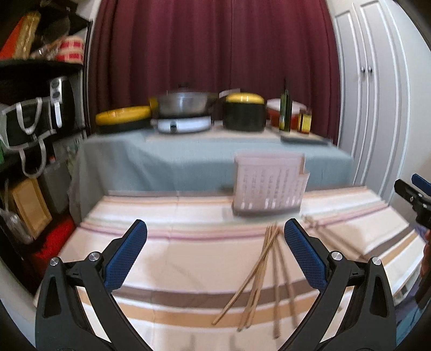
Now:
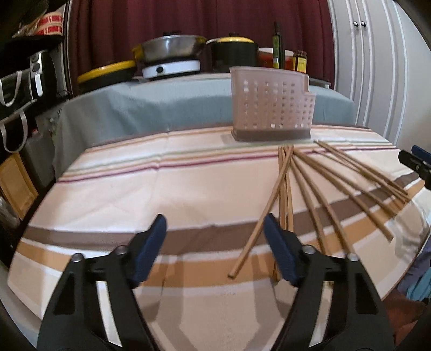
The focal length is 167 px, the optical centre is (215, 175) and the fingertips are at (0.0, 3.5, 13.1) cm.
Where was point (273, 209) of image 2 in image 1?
[248, 284]
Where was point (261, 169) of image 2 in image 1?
[248, 248]
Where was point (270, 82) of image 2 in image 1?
[267, 169]
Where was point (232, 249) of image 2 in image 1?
[217, 308]
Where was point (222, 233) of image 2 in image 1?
[212, 298]
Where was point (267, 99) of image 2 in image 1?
[263, 184]
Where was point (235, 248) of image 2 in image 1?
[219, 307]
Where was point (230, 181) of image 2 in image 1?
[223, 258]
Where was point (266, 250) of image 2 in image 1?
[239, 311]
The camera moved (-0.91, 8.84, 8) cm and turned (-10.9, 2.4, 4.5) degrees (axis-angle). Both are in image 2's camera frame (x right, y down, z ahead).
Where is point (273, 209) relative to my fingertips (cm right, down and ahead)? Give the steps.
Same point in image 1: (248, 284)
Lens distortion: too large to triangulate
Depth by eye: about 17.5 cm
Right of the camera: about 6.4 cm
Down from the camera: about 3.9 cm
From the fingertips = (right, down, depth) - fingertips = (6.4, 3.9, 17.5) - (0.0, 3.5, 13.1) = (6.4, 0.4, 4.4) cm
Is that point where the fingertips would close? no
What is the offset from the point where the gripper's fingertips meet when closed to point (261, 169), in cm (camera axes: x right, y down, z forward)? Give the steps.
Same point in image 1: (248, 248)
Lens distortion: too large to triangulate
Depth by eye: about 24.3 cm
Right of the camera = (x - centre x) * depth / focal length = (261 - 215) * 24.3 / 167 = 6.7 cm
Down from the camera = (y - centre y) * depth / focal length = (169 - 175) * 24.3 / 167 = -0.9 cm
From the fingertips = (right, down, depth) - fingertips = (6.7, -0.9, 24.3) - (0.0, 3.5, 13.1) = (6.7, -4.4, 11.2) cm
Is that point where the fingertips would close? no
